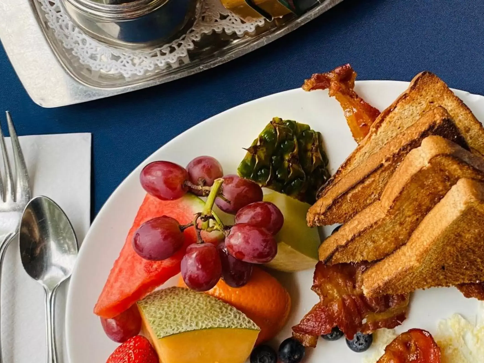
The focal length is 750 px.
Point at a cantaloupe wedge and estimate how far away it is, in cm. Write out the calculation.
Position in the image: (196, 333)
Opposite edges: (137, 304), (249, 355)
Size in pixels = sqrt((249 - 137)^2 + (355 - 304)^2) = 123 px
Real size: about 6.1 cm
Depth = focal length * real size / size in pixels = 750 * 6.1 / 123 = 37.2 cm
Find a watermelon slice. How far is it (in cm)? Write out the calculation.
Position in the image: (143, 270)
Opposite edges: (101, 316), (195, 196)
Size in pixels = sqrt((195 - 101)^2 + (316 - 196)^2) = 152 px
Real size: about 7.9 cm
Depth = focal length * real size / size in pixels = 750 * 7.9 / 152 = 39.0 cm
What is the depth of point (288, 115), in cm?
40.6
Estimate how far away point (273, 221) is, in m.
0.368
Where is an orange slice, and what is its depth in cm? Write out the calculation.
Position in the image: (257, 301)
Opposite edges: (180, 276), (288, 316)
Size in pixels = sqrt((288 - 180)^2 + (316 - 276)^2) = 115 px
Real size: about 5.9 cm
Depth = focal length * real size / size in pixels = 750 * 5.9 / 115 = 38.5 cm
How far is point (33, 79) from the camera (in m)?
0.436
